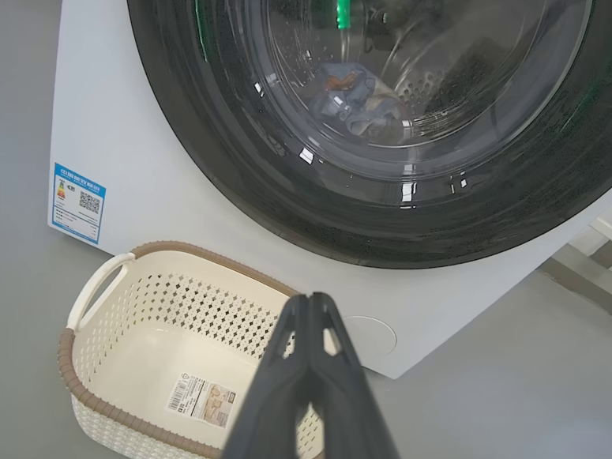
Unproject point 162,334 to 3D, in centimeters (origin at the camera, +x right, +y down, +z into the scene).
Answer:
(-19.1, 14.1, 51.4)

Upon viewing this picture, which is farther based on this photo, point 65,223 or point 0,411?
point 65,223

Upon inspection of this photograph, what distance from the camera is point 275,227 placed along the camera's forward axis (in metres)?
0.429

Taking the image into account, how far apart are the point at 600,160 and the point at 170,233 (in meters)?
0.475

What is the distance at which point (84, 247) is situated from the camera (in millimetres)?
556

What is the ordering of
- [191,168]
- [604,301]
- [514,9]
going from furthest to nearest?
[604,301], [191,168], [514,9]

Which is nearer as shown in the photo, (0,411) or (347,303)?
(0,411)

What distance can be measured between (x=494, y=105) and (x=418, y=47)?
0.308 feet

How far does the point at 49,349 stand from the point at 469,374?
0.698 meters

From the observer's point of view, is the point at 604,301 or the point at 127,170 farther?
the point at 604,301

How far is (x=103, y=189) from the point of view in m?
0.473

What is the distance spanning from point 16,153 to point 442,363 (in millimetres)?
818

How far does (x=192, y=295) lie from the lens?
0.508 m

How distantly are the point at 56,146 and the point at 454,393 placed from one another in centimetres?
72.0

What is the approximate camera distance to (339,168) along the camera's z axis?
1.349 feet

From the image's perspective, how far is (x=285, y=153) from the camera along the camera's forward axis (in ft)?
1.293

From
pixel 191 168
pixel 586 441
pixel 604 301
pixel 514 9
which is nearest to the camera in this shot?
pixel 514 9

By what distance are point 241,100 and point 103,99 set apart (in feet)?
0.505

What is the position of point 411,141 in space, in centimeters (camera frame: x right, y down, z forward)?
(11.5, -9.6, 41.7)

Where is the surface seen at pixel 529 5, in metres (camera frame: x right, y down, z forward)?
(0.186, -0.188, 0.310)

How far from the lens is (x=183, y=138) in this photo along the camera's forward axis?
38.8cm

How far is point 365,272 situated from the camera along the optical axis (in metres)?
0.490

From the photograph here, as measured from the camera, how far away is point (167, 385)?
18.45 inches
